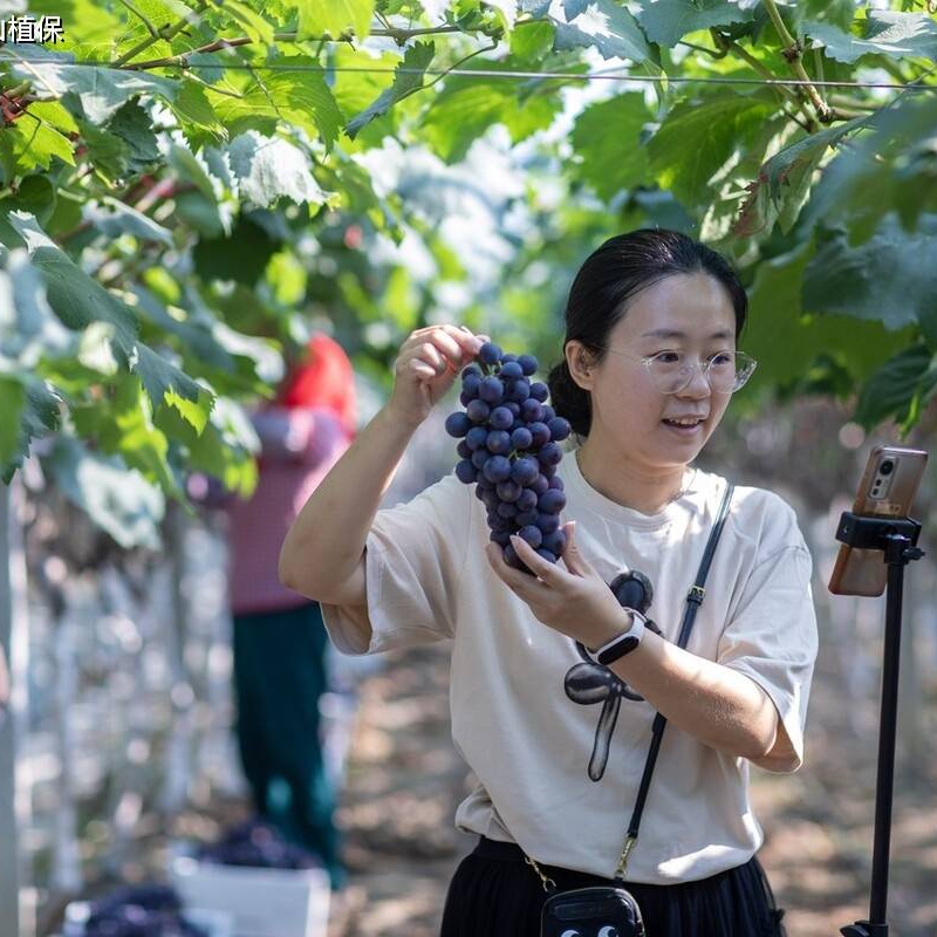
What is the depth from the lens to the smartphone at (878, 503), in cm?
188.0
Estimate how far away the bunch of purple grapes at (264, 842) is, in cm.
448.4
